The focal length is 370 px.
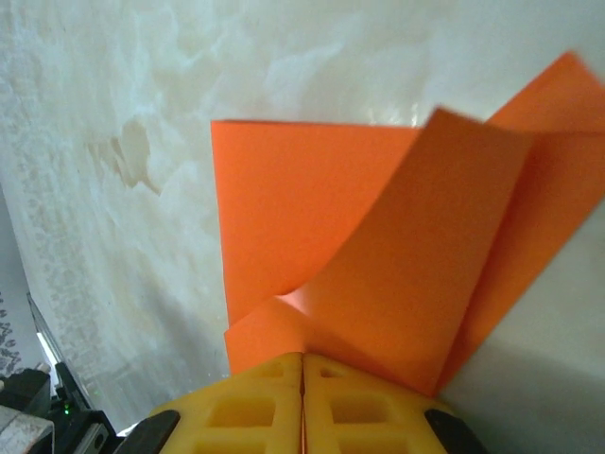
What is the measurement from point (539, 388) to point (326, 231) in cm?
4.5

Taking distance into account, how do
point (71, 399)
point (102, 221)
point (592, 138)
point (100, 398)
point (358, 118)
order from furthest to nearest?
point (71, 399) → point (100, 398) → point (102, 221) → point (358, 118) → point (592, 138)

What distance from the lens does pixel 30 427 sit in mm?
107

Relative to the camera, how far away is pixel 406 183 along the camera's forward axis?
0.062m

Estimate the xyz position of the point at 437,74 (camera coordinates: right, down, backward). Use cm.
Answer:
(2.0, -2.3, -5.5)

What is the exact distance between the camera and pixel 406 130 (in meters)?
0.060

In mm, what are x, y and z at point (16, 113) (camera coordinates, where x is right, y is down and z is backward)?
(-241, -98, -309)

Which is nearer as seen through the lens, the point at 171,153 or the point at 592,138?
the point at 592,138

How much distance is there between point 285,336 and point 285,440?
1.59 inches

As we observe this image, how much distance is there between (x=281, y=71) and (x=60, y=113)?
0.621 ft

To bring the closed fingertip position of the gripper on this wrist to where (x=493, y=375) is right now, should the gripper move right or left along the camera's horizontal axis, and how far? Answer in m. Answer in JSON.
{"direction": "right", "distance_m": 0.030}

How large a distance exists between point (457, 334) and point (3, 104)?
17.26 inches

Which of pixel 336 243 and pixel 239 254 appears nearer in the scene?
pixel 336 243

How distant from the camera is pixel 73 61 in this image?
17.2cm

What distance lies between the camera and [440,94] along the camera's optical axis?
0.055 metres

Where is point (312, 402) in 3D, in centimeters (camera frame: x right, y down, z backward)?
(0.2, 3.1, -6.6)

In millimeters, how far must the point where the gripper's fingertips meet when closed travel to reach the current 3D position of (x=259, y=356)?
18

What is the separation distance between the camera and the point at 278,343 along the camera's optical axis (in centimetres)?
9.9

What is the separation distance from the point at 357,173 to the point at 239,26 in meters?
0.046

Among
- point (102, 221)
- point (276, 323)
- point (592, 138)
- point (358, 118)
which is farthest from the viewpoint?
point (102, 221)

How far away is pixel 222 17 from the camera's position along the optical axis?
0.087 m

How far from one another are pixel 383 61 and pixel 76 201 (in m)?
0.232

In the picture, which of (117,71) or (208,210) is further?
(117,71)

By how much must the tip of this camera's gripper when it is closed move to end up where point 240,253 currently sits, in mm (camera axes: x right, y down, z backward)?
(-18, -29, -9)

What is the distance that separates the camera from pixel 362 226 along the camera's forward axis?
0.071m

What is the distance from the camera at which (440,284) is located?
0.063m

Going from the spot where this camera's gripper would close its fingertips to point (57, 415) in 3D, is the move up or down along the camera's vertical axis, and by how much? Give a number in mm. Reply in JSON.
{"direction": "down", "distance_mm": 174}
